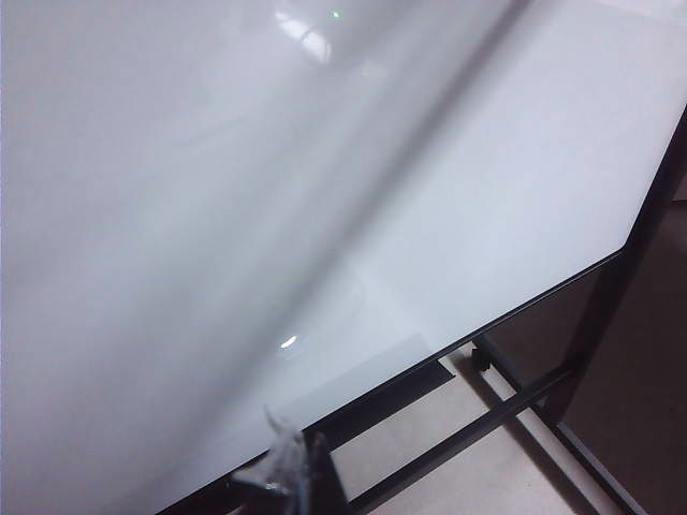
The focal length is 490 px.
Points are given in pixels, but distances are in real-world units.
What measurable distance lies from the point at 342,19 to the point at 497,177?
0.721ft

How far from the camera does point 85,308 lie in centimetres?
30.6

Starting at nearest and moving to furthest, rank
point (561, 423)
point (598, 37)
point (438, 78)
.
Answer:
point (438, 78) < point (598, 37) < point (561, 423)

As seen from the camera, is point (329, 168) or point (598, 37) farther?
point (598, 37)

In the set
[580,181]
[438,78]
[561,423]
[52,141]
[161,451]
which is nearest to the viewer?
[52,141]

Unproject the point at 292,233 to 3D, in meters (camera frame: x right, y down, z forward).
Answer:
(-0.044, -0.019, 0.354)

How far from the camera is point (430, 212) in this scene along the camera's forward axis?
1.375 feet

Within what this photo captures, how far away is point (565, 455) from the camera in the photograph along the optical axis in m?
1.12

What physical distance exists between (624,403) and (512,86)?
3.759 ft

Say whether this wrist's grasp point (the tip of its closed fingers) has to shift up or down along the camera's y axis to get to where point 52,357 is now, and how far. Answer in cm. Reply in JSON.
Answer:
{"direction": "down", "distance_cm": 2.6}

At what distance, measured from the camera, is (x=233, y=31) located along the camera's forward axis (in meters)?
0.25

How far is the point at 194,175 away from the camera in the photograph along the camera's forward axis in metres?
0.29

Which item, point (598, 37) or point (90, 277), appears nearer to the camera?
point (90, 277)

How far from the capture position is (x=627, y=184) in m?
0.56

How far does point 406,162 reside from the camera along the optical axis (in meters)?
0.37

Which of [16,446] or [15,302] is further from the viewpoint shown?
[16,446]

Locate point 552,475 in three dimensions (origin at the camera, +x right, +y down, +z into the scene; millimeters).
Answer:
(447, 487, 1098)

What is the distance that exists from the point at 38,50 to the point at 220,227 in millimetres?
138

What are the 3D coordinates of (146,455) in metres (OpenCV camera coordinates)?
(-0.183, 0.174, 0.434)

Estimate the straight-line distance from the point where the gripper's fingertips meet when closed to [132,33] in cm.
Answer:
21.2

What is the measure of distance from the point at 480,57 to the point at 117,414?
0.38m

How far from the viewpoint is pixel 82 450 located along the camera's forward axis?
38.7 cm

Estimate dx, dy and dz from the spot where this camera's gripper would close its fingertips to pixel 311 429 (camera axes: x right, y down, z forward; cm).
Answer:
(-3.7, 15.4, 45.3)

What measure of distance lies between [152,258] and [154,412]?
6.43 inches

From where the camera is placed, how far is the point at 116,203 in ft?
0.89

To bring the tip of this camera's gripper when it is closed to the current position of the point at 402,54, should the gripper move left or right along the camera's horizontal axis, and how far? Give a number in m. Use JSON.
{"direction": "right", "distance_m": 0.040}
